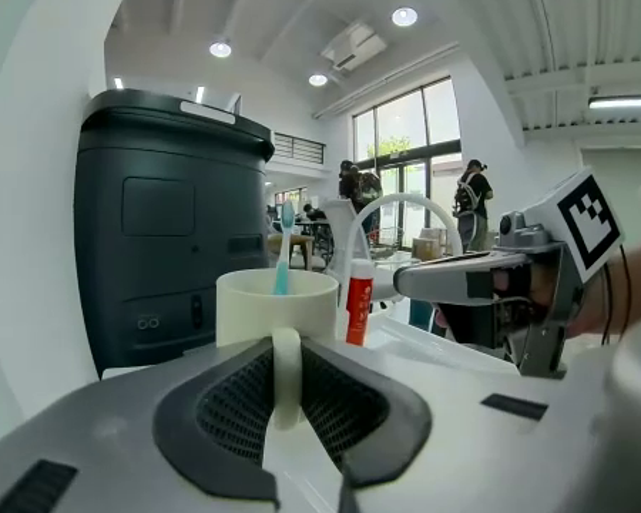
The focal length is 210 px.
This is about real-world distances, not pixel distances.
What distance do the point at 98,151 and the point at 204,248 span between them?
0.311 meters

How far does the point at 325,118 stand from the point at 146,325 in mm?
7186

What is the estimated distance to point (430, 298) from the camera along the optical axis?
0.178 metres

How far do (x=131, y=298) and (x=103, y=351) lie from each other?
0.452ft

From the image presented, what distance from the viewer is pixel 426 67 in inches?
146.14

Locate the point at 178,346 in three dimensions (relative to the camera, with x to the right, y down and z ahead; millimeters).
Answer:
(-322, 224, 422)

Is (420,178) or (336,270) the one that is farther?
(420,178)

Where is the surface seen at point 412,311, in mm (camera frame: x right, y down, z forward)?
(708, 423, 1635)

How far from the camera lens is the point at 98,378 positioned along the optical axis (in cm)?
26.9

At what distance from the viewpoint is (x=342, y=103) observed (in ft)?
17.250

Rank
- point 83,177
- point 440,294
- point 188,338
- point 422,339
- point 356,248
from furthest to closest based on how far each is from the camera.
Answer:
point 356,248 → point 422,339 → point 188,338 → point 83,177 → point 440,294

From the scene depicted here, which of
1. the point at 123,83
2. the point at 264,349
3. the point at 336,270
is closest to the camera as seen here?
the point at 264,349

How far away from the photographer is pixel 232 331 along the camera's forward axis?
0.370 feet

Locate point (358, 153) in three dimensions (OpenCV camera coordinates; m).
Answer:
(1.193, -3.017, 5.986)

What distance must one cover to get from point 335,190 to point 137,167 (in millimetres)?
6275

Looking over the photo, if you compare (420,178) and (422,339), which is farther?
(420,178)

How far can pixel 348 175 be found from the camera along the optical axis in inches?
99.63

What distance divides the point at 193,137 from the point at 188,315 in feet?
1.367

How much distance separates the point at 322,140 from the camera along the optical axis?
20.015 feet

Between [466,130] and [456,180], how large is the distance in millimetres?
1087

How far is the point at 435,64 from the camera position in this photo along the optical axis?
355.6cm

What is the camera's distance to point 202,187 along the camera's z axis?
427 mm

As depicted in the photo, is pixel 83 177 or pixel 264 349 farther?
pixel 83 177
